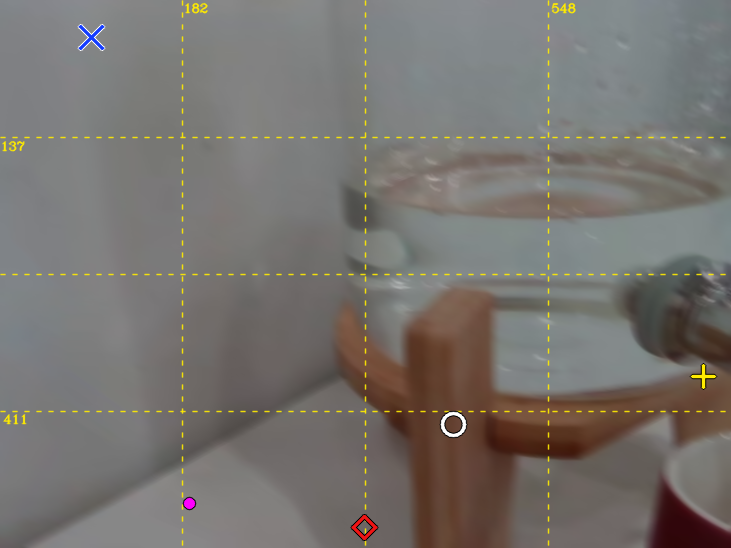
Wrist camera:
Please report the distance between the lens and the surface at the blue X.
I'd say 299 mm.

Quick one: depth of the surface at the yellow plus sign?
Somewhere near 244 mm.

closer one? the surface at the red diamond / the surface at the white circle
That's the surface at the white circle.

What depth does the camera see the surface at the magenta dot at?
348 mm or so.

